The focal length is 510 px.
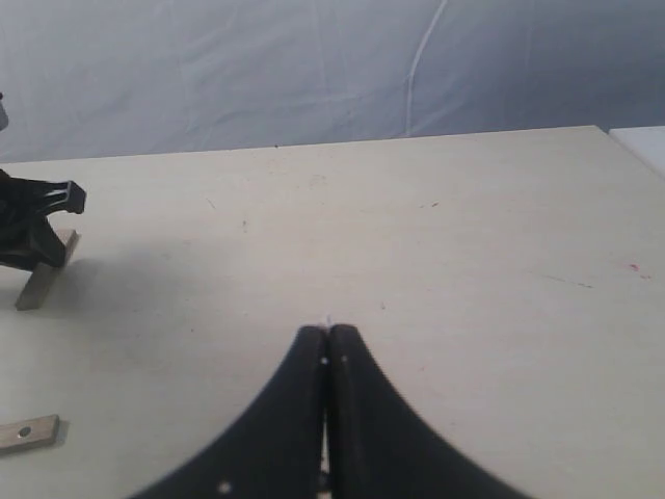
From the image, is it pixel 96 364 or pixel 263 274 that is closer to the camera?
pixel 96 364

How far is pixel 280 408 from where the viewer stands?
0.08m

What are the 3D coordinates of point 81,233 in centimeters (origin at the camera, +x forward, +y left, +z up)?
(52.8, 25.5, -0.5)

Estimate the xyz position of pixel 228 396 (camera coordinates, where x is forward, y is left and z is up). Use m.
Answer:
(0.347, 0.070, -0.113)

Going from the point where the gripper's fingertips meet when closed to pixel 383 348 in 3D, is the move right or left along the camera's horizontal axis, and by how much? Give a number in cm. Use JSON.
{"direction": "right", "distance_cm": 3.9}

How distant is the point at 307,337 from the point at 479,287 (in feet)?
1.14

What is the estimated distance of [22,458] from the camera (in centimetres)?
31.5

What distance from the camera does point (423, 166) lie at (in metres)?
0.62

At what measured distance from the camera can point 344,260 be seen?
46.7 centimetres

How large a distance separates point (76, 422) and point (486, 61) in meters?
0.72

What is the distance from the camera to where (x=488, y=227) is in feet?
1.65

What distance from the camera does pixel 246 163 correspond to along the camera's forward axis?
0.65 meters

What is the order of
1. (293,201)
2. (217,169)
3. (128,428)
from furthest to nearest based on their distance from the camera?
(217,169) → (293,201) → (128,428)

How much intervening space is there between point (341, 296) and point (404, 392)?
10.6 cm

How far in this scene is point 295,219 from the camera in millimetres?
531

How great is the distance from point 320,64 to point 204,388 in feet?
1.88

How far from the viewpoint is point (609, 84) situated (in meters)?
0.81

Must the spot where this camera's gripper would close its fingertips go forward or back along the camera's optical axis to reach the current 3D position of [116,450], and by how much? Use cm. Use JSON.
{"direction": "forward", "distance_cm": 19.7}

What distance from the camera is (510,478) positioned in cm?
29.0

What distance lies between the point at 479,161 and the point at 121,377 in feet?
1.50

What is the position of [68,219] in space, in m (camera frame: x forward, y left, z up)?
(0.553, 0.282, 0.009)

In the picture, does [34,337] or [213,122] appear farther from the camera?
[213,122]

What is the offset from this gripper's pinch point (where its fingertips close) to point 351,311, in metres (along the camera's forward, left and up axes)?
(0.290, -0.017, -0.035)

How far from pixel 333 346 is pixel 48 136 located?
2.820ft

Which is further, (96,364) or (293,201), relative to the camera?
(293,201)

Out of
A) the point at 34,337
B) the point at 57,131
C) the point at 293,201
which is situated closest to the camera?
the point at 34,337

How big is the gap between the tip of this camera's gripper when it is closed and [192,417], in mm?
249
